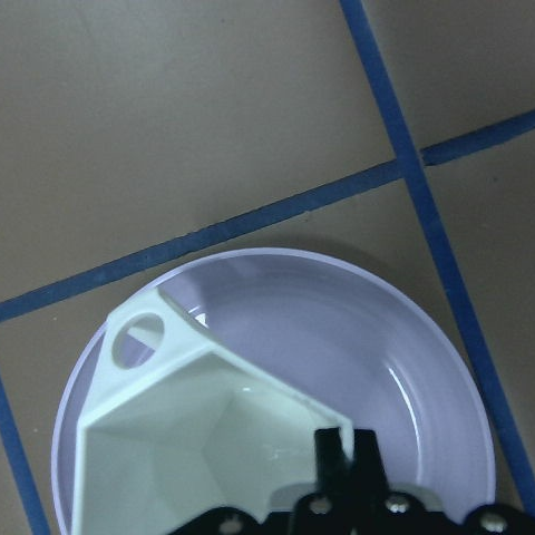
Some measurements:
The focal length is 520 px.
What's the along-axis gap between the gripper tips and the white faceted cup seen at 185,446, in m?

0.042

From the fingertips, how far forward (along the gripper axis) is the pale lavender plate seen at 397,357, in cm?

8.0

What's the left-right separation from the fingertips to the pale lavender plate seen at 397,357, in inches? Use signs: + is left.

-1.1

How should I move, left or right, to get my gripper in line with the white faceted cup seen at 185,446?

left

